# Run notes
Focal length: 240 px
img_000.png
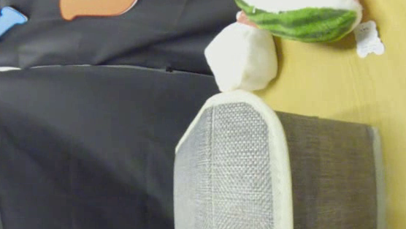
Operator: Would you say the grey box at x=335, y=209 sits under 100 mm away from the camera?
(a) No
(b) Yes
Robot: a
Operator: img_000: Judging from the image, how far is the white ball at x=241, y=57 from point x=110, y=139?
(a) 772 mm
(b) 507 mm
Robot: a
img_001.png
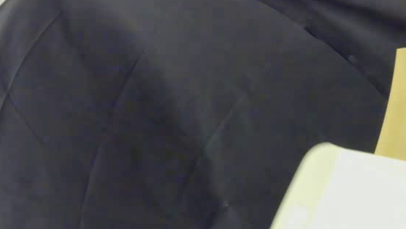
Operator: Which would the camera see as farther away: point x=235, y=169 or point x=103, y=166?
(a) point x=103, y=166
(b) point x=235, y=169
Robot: b
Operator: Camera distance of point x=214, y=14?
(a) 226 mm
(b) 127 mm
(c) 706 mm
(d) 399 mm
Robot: c
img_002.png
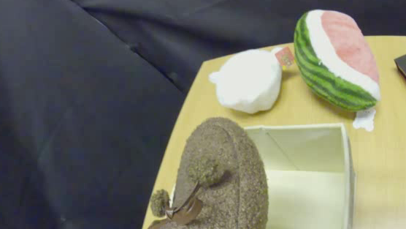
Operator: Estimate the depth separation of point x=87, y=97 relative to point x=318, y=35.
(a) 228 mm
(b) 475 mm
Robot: b
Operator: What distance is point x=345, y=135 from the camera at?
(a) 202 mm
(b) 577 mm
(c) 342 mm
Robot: a
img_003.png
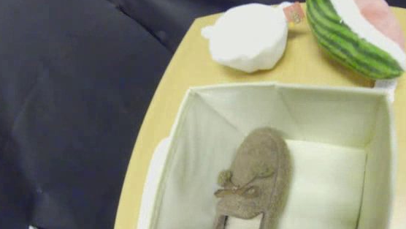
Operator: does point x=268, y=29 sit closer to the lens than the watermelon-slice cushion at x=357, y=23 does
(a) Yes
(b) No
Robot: b
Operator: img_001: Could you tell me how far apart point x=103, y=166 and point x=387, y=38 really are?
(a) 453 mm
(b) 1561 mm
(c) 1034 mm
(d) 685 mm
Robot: c
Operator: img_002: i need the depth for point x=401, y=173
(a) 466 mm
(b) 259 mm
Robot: b
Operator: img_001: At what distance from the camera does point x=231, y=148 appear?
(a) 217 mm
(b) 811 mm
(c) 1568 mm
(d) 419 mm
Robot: b
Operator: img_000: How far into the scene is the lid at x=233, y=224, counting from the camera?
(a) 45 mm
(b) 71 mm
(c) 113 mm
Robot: c
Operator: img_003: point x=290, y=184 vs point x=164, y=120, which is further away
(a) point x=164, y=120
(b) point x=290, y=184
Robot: a
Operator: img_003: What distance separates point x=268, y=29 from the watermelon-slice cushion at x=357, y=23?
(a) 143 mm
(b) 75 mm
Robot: a
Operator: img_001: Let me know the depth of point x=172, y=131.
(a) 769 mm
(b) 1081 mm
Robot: a
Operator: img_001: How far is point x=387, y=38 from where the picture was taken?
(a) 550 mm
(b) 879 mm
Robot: a
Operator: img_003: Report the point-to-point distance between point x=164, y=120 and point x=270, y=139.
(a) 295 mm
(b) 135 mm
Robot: a
